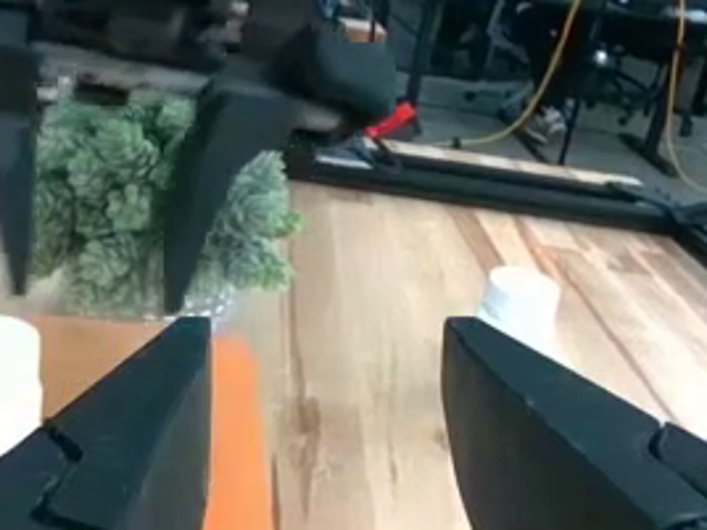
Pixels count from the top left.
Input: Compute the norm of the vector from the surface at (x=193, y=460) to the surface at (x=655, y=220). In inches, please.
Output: 30.7 in
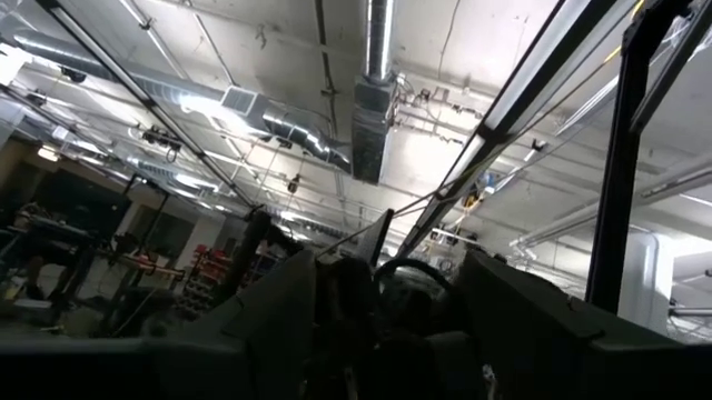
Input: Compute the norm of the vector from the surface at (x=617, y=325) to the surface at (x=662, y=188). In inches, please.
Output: 126.6 in
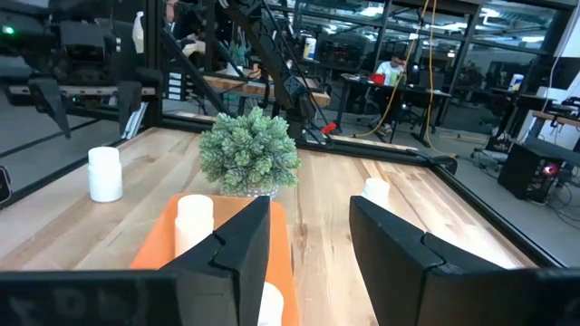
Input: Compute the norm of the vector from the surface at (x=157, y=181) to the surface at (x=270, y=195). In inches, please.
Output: 7.9 in
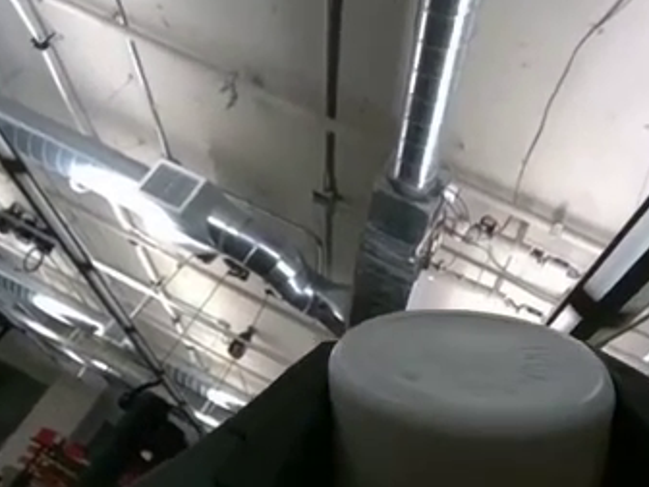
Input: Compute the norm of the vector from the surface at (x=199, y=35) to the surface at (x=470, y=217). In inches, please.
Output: 56.8 in
